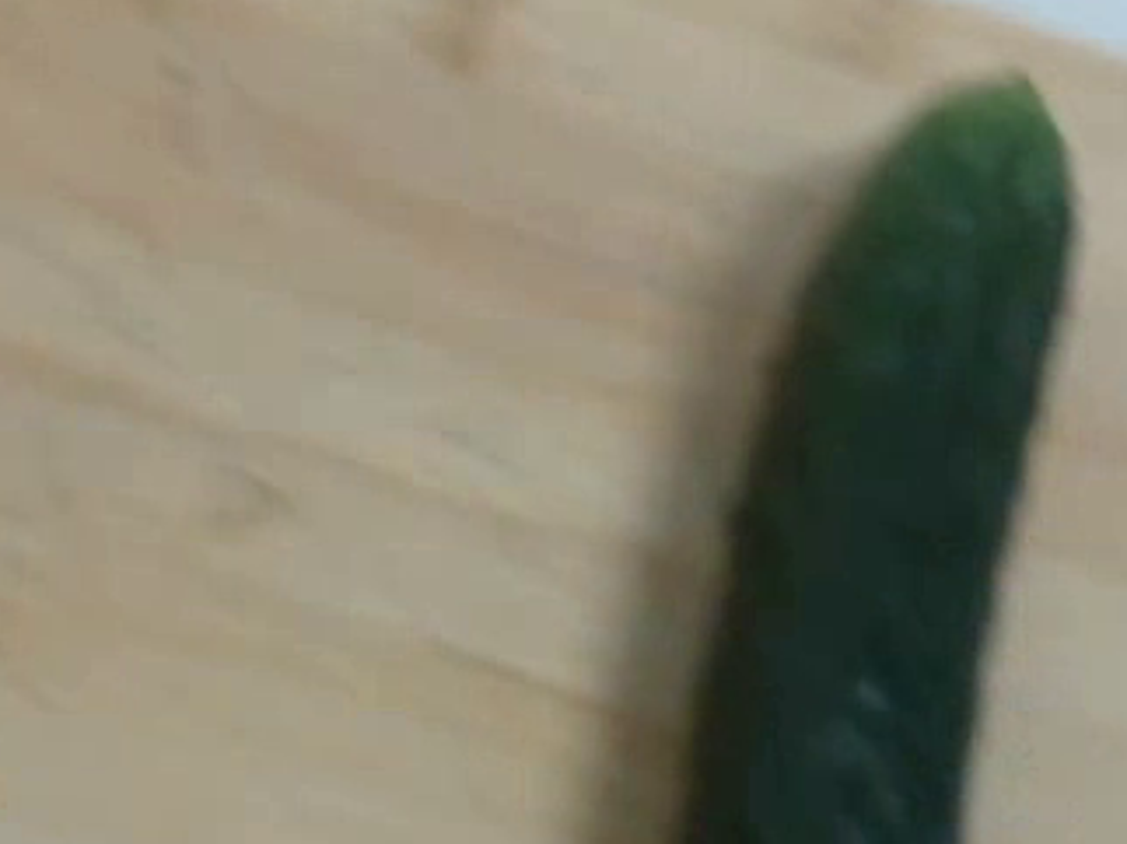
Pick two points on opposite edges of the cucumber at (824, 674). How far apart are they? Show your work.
Real size ≈ 3.7 cm
Edge pixels: (713, 655), (975, 702)
Apparent size = sqrt((975 - 713)^2 + (702 - 655)^2) = 266 px
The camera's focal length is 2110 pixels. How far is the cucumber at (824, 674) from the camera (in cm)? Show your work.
Distance from the camera = focal length * real size / apparent size = 2110 * 3.7 / 266 = 29.3 cm
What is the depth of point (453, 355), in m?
0.330
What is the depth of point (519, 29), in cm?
35.0
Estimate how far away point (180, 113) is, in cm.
33.9
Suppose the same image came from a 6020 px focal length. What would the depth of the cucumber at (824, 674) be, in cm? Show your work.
Distance from the camera = focal length * real size / apparent size = 6020 * 3.7 / 266 = 83.7 cm
